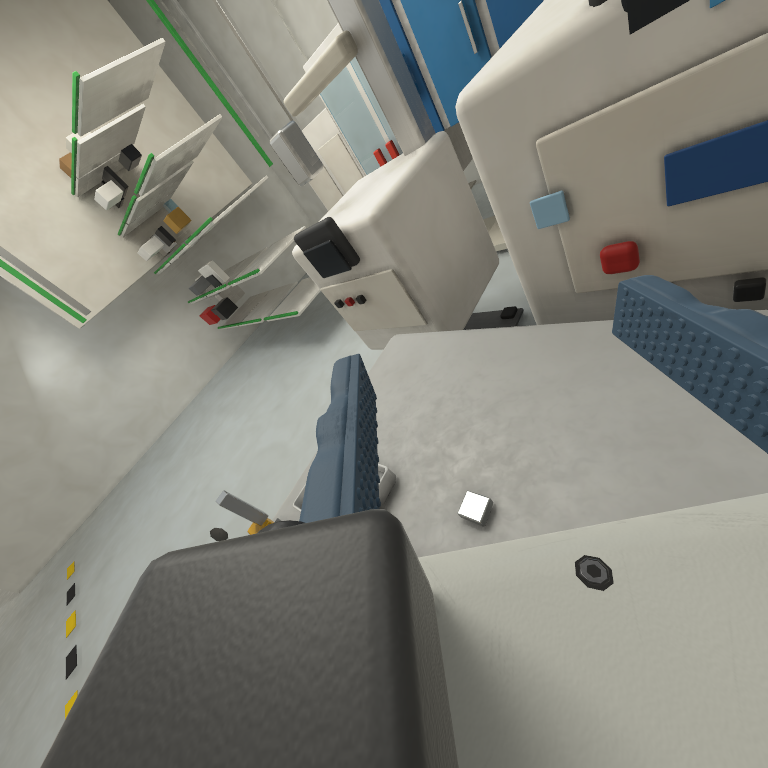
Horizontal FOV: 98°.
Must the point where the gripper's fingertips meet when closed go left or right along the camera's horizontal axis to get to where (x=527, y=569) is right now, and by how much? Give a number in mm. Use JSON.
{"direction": "right", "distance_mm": 26}

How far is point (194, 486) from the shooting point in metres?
3.154

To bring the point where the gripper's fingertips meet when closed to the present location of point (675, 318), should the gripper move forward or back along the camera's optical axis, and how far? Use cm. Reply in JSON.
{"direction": "back", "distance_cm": 4.0}

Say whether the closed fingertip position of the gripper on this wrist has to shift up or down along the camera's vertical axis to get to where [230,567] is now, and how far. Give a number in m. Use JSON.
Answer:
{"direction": "down", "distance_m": 0.024}

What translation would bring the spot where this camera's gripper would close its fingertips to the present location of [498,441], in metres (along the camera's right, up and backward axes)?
(0.245, -0.124, -0.553)

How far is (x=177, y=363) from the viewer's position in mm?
4833

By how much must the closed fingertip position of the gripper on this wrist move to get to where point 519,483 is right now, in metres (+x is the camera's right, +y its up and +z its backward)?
(0.256, -0.188, -0.472)

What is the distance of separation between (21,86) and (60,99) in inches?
10.97

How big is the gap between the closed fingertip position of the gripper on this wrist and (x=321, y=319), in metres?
4.158

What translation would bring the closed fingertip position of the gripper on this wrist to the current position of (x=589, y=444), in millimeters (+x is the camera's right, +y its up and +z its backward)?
(370, -111, -448)

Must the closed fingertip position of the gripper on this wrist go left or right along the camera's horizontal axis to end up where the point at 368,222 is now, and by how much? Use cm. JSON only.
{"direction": "left", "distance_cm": 5.3}

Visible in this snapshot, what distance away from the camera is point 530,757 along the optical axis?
0.033 metres

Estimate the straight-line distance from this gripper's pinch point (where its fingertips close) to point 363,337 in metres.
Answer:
1.874

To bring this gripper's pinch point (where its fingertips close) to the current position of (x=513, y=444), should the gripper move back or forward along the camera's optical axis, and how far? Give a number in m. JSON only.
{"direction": "forward", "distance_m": 0.529}

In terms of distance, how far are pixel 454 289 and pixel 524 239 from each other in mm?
630

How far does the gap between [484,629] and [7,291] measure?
5.646 m

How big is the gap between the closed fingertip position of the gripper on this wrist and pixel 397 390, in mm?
854

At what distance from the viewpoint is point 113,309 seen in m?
4.300

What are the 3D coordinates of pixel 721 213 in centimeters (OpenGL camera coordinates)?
(70.9, 35.8, -69.3)

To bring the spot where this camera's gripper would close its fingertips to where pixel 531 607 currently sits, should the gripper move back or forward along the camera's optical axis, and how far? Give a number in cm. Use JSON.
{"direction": "back", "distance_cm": 9.5}
